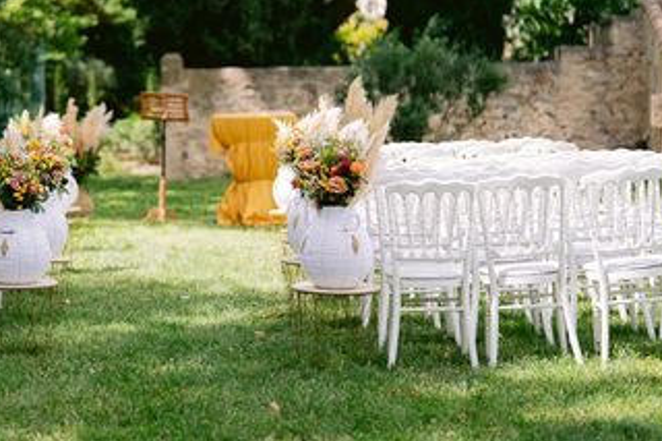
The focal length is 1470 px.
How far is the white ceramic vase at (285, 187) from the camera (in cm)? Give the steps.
Opposite edges: (284, 165), (284, 214)
Real size: about 36.1 cm
Apparent size = 214 - 165 = 49 px
Depth = focal length * real size / apparent size = 1470 * 36.1 / 49 = 1083.0 cm
